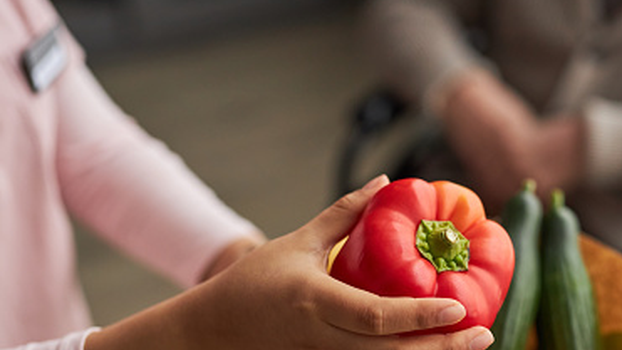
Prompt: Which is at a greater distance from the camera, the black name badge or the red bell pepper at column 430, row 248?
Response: The black name badge

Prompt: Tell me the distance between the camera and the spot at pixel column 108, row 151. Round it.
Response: 99 cm

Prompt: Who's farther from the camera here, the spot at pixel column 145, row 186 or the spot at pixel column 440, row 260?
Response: The spot at pixel column 145, row 186

